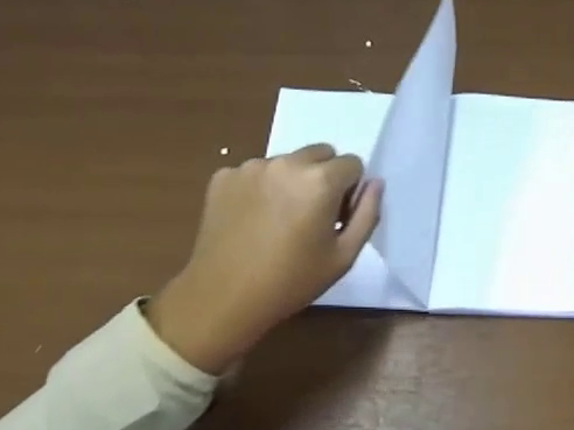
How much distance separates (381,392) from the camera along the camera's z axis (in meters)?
0.44

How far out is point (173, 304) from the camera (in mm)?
340

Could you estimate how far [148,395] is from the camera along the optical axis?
31.8cm

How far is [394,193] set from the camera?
1.371 feet

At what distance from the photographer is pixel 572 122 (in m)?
0.51

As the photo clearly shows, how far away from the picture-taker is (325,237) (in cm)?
34.4

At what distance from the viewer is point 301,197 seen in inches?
13.19

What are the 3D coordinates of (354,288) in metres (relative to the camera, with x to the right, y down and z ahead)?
(0.051, 0.054, 0.462)

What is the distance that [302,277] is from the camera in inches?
13.45

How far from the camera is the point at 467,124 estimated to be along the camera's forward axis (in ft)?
1.72
